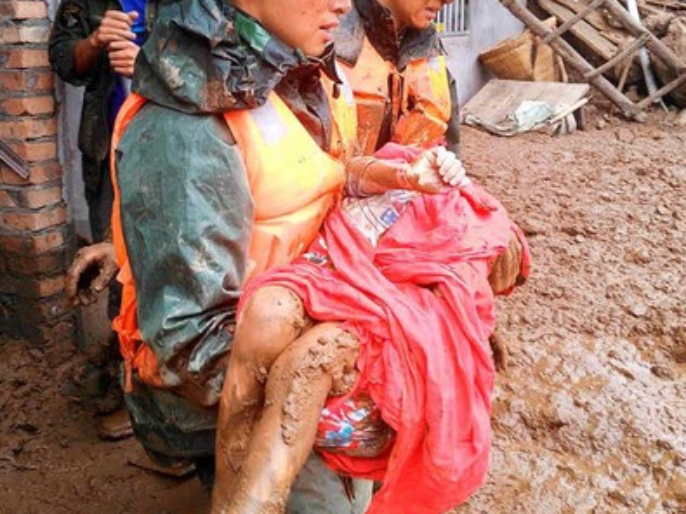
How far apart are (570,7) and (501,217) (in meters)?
6.90

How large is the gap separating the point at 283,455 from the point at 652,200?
4.05 metres

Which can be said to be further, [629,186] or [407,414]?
[629,186]

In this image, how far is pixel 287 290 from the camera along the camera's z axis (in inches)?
55.7

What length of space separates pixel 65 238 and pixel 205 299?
2049mm

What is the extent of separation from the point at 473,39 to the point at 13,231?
561 cm

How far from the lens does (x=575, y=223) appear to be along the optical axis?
179 inches

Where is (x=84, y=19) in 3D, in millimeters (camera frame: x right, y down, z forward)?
(-1009, -923, 3032)

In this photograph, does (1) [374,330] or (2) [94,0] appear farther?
(2) [94,0]

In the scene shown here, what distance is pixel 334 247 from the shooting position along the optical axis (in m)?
1.60

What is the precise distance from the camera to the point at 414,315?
1467mm

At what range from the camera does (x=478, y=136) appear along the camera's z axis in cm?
671

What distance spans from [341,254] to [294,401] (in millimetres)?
355

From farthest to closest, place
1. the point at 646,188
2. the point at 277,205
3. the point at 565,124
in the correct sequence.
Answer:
the point at 565,124, the point at 646,188, the point at 277,205

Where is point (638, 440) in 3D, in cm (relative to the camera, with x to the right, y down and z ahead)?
(101, 62, 281)

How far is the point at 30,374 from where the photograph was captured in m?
3.36

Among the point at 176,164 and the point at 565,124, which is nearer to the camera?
the point at 176,164

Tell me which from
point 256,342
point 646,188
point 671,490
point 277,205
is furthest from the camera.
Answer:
point 646,188

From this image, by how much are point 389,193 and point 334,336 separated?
1.69ft

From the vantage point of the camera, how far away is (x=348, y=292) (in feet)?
4.75

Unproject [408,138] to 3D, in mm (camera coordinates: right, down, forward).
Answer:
(239, -433, 2886)

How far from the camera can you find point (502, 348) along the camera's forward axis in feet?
8.62

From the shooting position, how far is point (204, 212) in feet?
5.05
